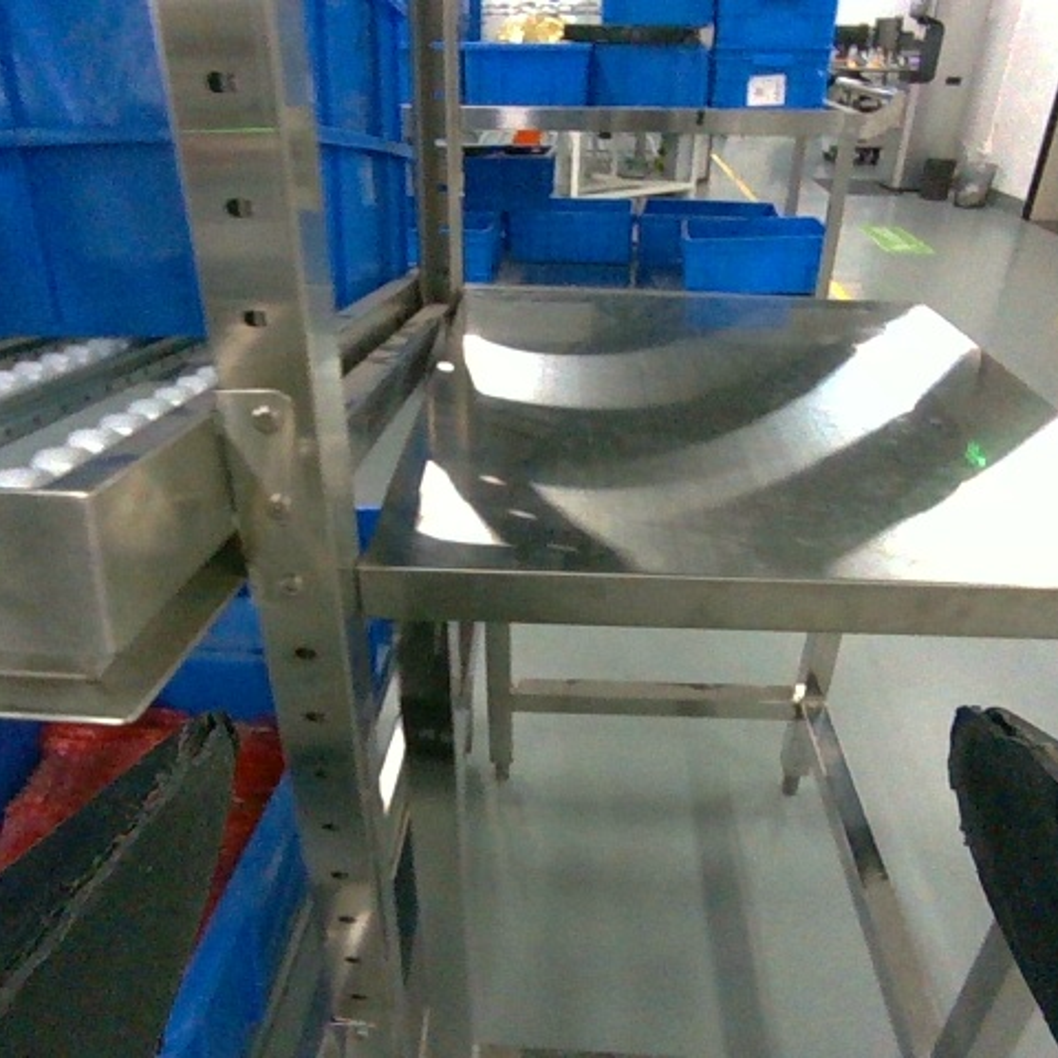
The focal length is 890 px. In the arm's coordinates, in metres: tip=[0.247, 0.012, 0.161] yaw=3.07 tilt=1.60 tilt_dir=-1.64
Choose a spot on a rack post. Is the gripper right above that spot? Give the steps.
Rack post: at (283, 552)
Spot straight below the gripper: below the picture
Gap right in the picture ≈ -0.129 m
Gap up in the picture ≈ 0.334 m
Picture right, in the arm's axes = (cos(yaw), sin(yaw)) = (cos(3.07), sin(3.07)) = (-0.997, 0.072)
Picture up, in the arm's axes = (-sin(yaw), cos(yaw)) = (-0.072, -0.997)
Move = gap right × picture right + gap up × picture up = -0.129 × (-0.997, 0.072) + 0.334 × (-0.072, -0.997) = (0.105, -0.342) m
Target = tip + move = (0.247, 0.012) + (0.105, -0.342) = (0.352, -0.330) m
Length of the move = √(0.105² + (-0.342)²) = 0.358 m
Lined up (within 0.02 m)? 0.358 ≥ 0.02, so no
